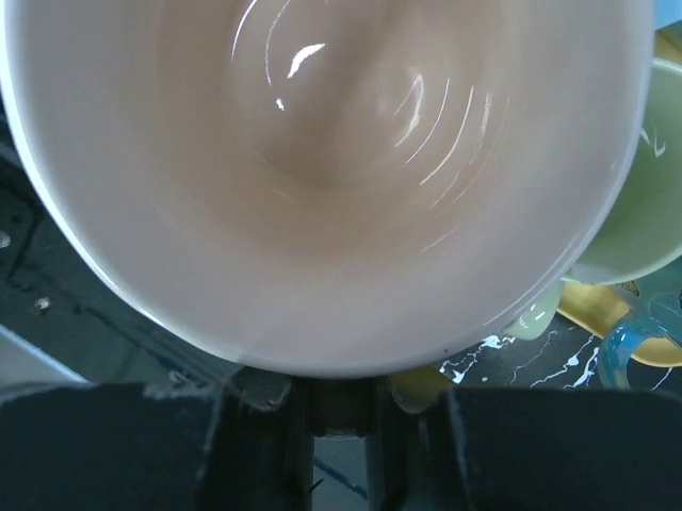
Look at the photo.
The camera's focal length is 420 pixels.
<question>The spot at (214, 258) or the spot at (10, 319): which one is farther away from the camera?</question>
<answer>the spot at (10, 319)</answer>
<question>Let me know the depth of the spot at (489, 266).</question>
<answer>approx. 8.5cm</answer>
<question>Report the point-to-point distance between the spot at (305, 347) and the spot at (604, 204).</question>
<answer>approx. 6.0cm</answer>
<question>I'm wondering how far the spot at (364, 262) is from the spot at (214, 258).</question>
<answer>approx. 3.5cm</answer>
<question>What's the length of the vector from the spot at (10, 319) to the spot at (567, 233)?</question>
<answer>approx. 39.2cm</answer>
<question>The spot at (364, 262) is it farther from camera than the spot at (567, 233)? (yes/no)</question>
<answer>yes</answer>
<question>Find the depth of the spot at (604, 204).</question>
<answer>approx. 7.3cm</answer>
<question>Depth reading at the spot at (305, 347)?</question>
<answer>approx. 8.1cm</answer>
